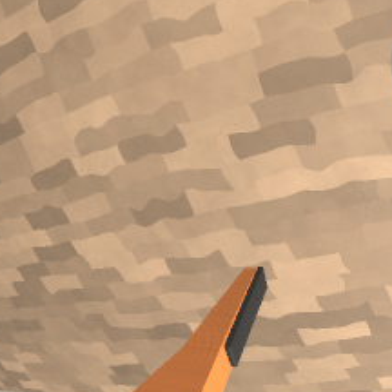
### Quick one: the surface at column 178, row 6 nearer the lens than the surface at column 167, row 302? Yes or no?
Yes.

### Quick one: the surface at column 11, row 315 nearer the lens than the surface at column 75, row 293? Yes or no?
No.

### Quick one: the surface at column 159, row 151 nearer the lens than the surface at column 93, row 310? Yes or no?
Yes.

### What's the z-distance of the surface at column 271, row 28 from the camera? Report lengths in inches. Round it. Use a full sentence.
The camera is separated from the surface at column 271, row 28 by 18 inches.

